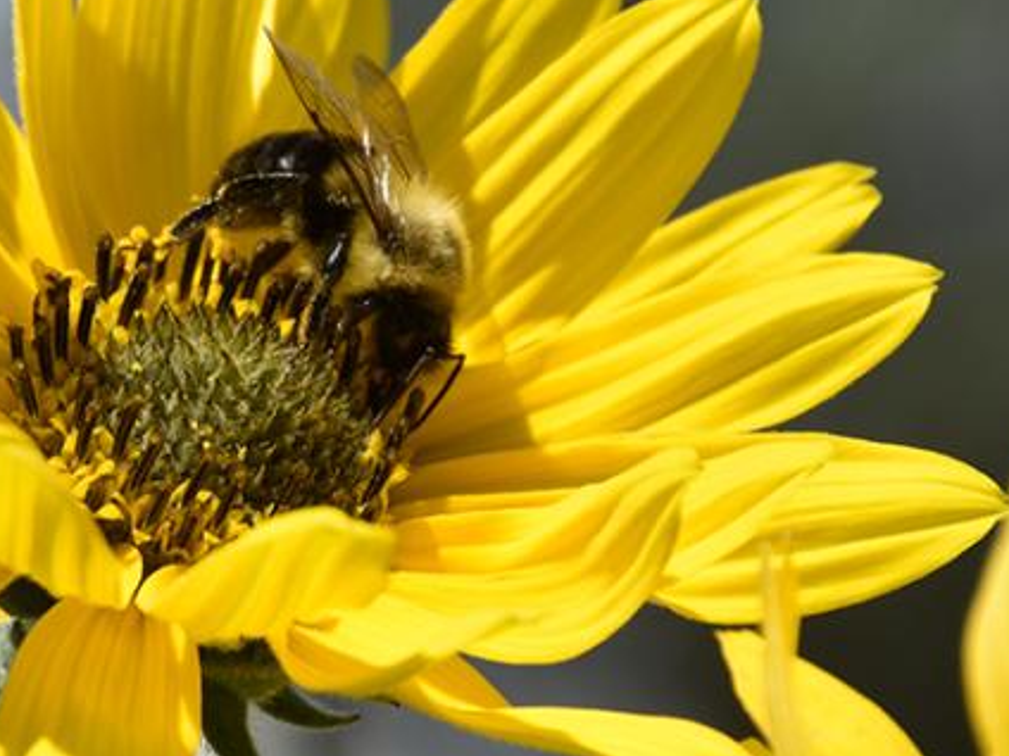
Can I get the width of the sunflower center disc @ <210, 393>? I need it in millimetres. 20 millimeters
